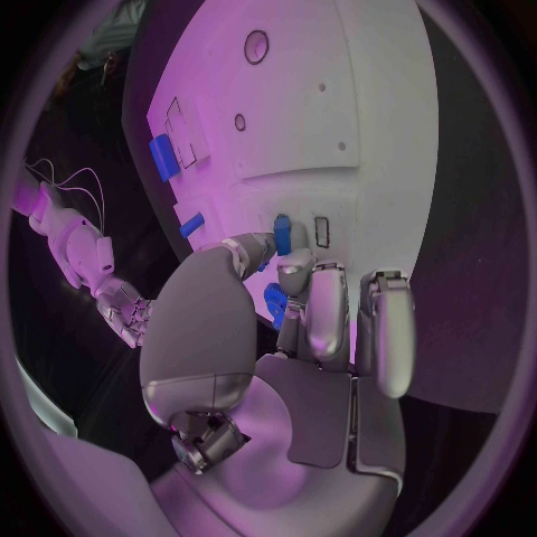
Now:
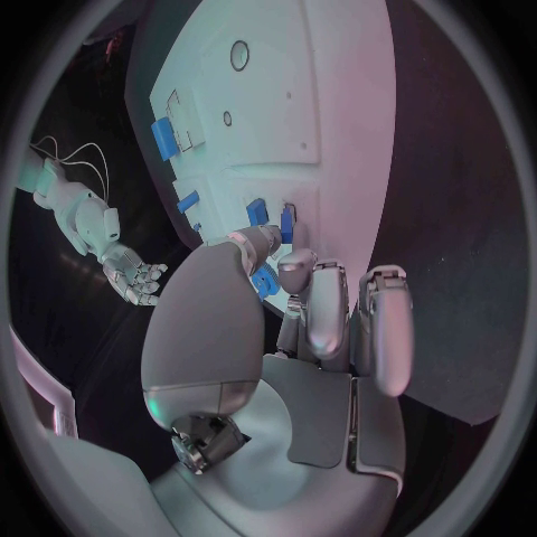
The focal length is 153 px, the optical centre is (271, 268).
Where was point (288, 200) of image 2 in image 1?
[318, 213]
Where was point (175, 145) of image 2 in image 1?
[175, 164]
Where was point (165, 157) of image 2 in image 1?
[164, 177]
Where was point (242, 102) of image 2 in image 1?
[260, 100]
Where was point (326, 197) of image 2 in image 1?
[365, 206]
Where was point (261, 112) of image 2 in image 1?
[285, 109]
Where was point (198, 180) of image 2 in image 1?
[202, 200]
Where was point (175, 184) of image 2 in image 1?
[176, 207]
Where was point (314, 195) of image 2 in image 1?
[352, 204]
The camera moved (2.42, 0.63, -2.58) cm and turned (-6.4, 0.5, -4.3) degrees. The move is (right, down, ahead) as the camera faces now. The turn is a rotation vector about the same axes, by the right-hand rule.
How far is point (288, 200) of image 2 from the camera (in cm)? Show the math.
In image 1: (318, 213)
Lens distortion: too large to triangulate
Depth ≈ 13.8 cm
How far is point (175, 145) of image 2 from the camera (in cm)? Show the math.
In image 1: (175, 164)
Lens distortion: too large to triangulate
Depth ≈ 19.6 cm
